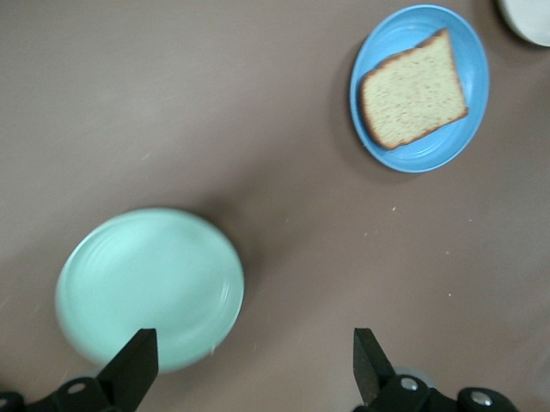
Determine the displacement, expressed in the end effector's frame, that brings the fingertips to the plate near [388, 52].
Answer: right 5.9 inches, up 9.3 inches, forward 10.8 inches
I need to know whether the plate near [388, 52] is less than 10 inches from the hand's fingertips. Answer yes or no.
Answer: no
